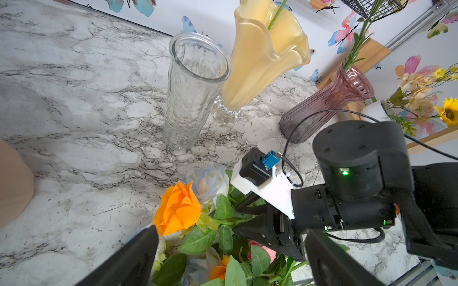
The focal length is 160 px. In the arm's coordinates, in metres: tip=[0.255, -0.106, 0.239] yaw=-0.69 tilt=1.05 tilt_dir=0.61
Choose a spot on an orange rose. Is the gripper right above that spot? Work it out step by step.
Orange rose: pixel (177, 215)
Spot straight below the gripper: (185, 240)
Offset right in the picture ≈ -0.017 m
Offset up in the picture ≈ 0.026 m
Picture right, in the arm's axes = (cos(yaw), sin(yaw)) = (cos(-0.69), sin(-0.69)) = (0.771, -0.637)
Picture up, in the arm's axes = (-sin(yaw), cos(yaw)) = (0.637, 0.771)
Move = offset right · picture right + offset up · picture up = -0.017 · (0.771, -0.637) + 0.026 · (0.637, 0.771) = (0.003, 0.031) m
Goal = tip + move = (0.255, -0.106) + (0.003, 0.031) = (0.258, -0.075) m
Distance to move = √(0.003² + 0.031²) = 0.031 m
Lined up (within 0.02 m)? 0.031 ≥ 0.02, so no
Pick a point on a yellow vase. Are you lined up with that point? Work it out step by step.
Yellow vase: pixel (268, 53)
Spot straight below the gripper: (185, 240)
Offset right in the picture ≈ 0.061 m
Offset up in the picture ≈ 0.216 m
Picture right, in the arm's axes = (cos(yaw), sin(yaw)) = (cos(-0.69), sin(-0.69)) = (0.771, -0.637)
Picture up, in the arm's axes = (-sin(yaw), cos(yaw)) = (0.637, 0.771)
Move = offset right · picture right + offset up · picture up = 0.061 · (0.771, -0.637) + 0.216 · (0.637, 0.771) = (0.185, 0.128) m
Goal = tip + move = (0.255, -0.106) + (0.185, 0.128) = (0.440, 0.022) m
Distance to move = √(0.185² + 0.128²) = 0.225 m
Lined up (within 0.02 m)? 0.225 ≥ 0.02, so no
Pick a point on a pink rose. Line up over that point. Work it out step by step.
Pink rose: pixel (272, 254)
Spot straight below the gripper: (185, 240)
Offset right in the picture ≈ 0.116 m
Offset up in the picture ≈ -0.016 m
Picture right, in the arm's axes = (cos(yaw), sin(yaw)) = (cos(-0.69), sin(-0.69)) = (0.771, -0.637)
Picture up, in the arm's axes = (-sin(yaw), cos(yaw)) = (0.637, 0.771)
Move = offset right · picture right + offset up · picture up = 0.116 · (0.771, -0.637) + (-0.016) · (0.637, 0.771) = (0.079, -0.086) m
Goal = tip + move = (0.255, -0.106) + (0.079, -0.086) = (0.334, -0.192) m
Distance to move = √(0.079² + (-0.086)²) = 0.117 m
Already lined up (within 0.02 m)? 0.117 ≥ 0.02, so no
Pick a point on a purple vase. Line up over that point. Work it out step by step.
Purple vase: pixel (350, 87)
Spot straight below the gripper: (185, 240)
Offset right in the picture ≈ 0.274 m
Offset up in the picture ≈ 0.254 m
Picture right, in the arm's axes = (cos(yaw), sin(yaw)) = (cos(-0.69), sin(-0.69)) = (0.771, -0.637)
Picture up, in the arm's axes = (-sin(yaw), cos(yaw)) = (0.637, 0.771)
Move = offset right · picture right + offset up · picture up = 0.274 · (0.771, -0.637) + 0.254 · (0.637, 0.771) = (0.373, 0.021) m
Goal = tip + move = (0.255, -0.106) + (0.373, 0.021) = (0.628, -0.085) m
Distance to move = √(0.373² + 0.021²) = 0.374 m
Already lined up (within 0.02 m)? 0.374 ≥ 0.02, so no
